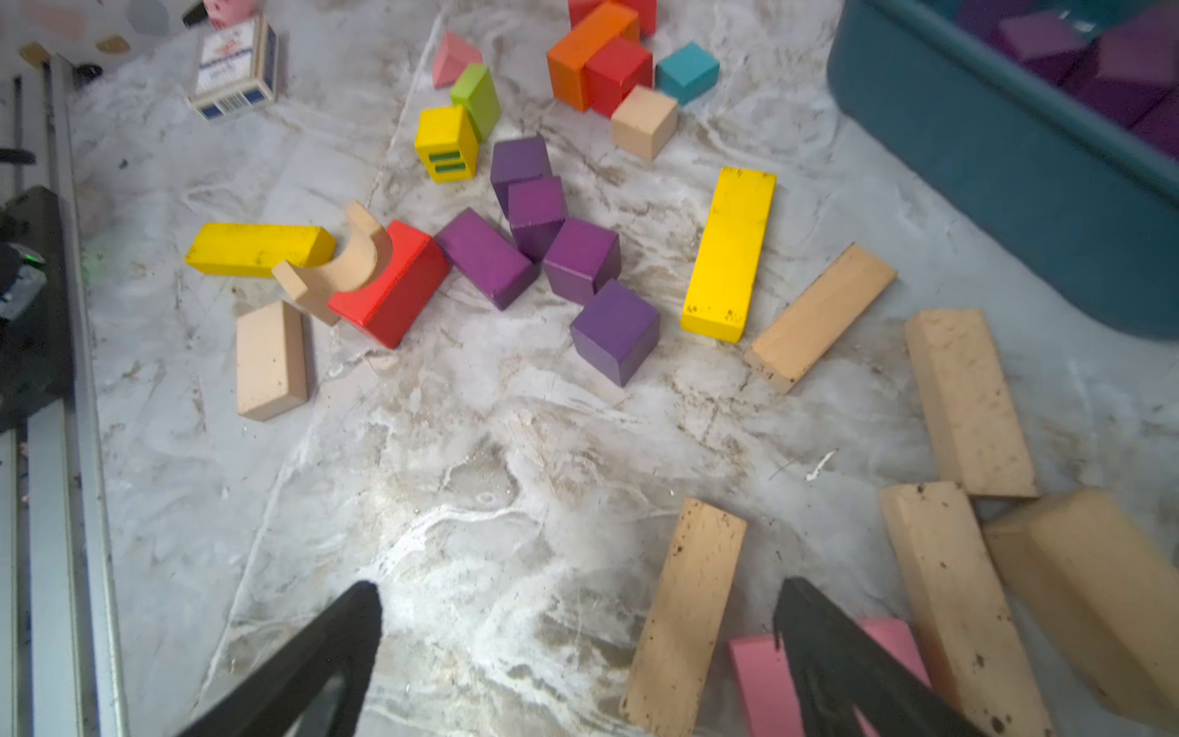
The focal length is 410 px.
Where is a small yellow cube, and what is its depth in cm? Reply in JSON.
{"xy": [448, 147], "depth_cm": 24.9}
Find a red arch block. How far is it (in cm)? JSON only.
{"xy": [382, 308], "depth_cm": 21.3}
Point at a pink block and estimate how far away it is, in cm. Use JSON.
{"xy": [759, 664], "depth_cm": 14.3}
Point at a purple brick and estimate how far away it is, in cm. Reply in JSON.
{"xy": [501, 272], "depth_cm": 22.1}
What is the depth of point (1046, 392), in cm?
17.6
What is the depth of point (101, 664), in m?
0.190
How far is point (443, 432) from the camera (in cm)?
20.8
